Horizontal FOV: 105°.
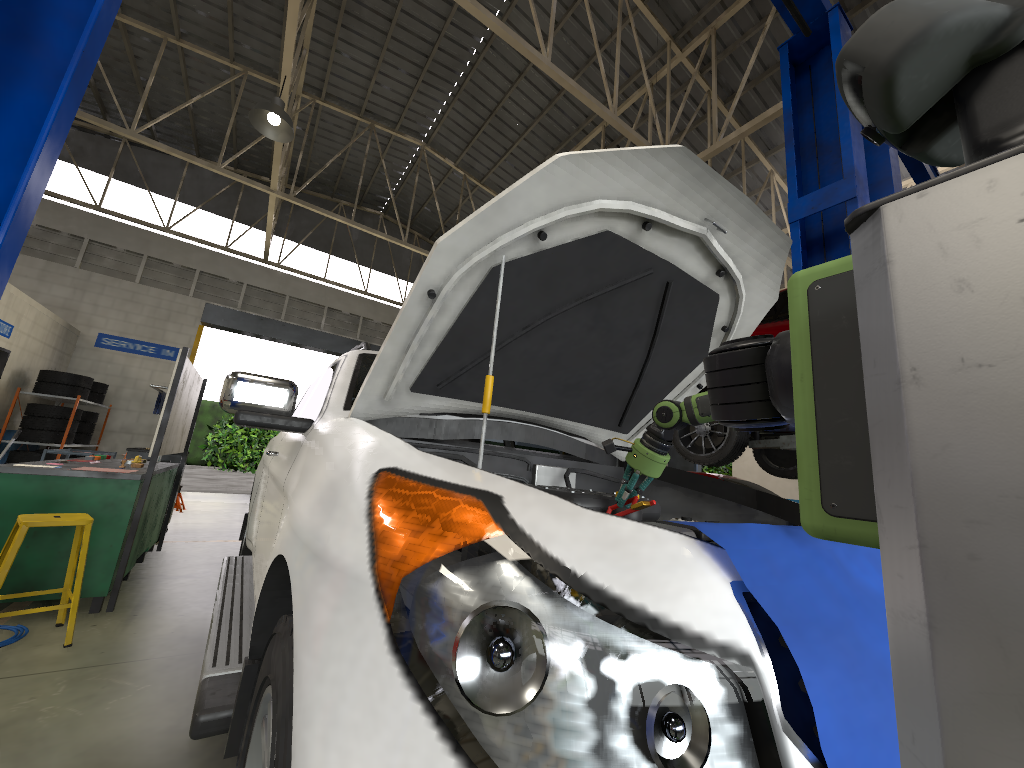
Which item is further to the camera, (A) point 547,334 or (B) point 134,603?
(B) point 134,603

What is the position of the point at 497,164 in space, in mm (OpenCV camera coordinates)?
(-332, -5021, 8989)

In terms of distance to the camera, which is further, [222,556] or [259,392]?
[222,556]

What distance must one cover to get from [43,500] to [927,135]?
4053 millimetres

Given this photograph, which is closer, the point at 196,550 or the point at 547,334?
the point at 547,334

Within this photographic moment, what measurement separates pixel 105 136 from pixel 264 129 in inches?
294.35

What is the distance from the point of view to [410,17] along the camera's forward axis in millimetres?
6345

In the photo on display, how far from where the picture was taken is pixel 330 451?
3.376ft

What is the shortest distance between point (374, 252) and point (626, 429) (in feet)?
36.420

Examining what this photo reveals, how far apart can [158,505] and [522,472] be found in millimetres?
3813

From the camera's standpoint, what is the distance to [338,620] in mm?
595

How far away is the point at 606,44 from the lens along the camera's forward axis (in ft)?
20.618

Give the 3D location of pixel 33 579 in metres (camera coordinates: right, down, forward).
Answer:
(-2.926, 1.195, 2.403)

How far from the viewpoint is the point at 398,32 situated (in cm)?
657.5

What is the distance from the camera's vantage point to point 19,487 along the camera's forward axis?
2417 mm

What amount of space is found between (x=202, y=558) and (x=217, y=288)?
7.628 metres

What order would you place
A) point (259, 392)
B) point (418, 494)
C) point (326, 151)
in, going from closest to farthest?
point (418, 494) → point (259, 392) → point (326, 151)

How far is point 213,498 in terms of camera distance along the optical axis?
804.8cm

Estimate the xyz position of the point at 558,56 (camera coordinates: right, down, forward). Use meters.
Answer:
(0.793, -5.588, 6.705)

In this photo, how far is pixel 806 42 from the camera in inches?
102.22

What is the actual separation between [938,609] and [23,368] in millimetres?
10005

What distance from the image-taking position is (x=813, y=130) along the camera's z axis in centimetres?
256.2

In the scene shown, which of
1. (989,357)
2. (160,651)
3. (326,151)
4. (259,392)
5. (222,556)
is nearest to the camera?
(989,357)
